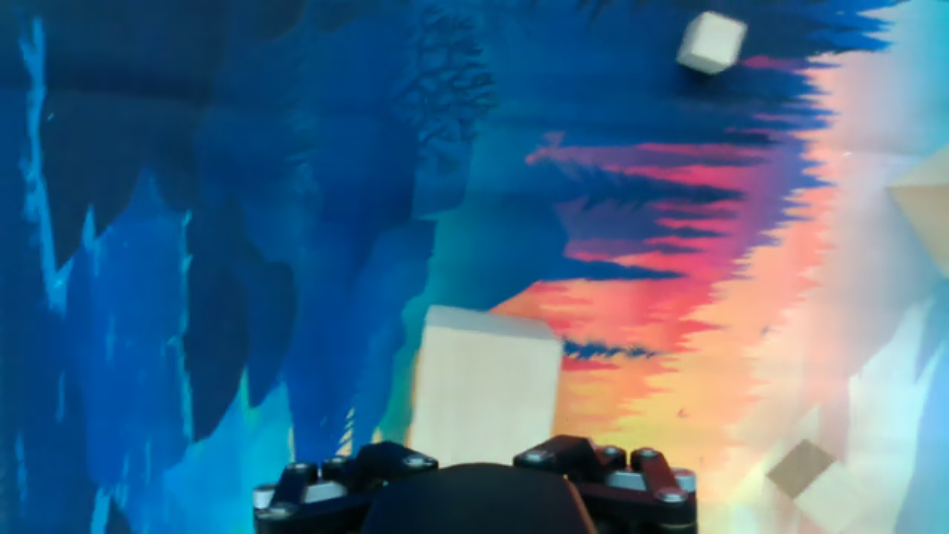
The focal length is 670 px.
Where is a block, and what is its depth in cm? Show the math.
Location: (485, 387)
Edge pixels: (414, 383), (557, 399)
Apparent span = sqrt((557 - 414)^2 + (399 - 383)^2) = 144 px
Actual span: about 6.4 cm
Depth = focal length * actual span / apparent span = 670 * 6.4 / 144 = 29.8 cm
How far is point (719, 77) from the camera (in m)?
0.340
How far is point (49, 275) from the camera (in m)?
0.340
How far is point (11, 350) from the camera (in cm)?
34.5
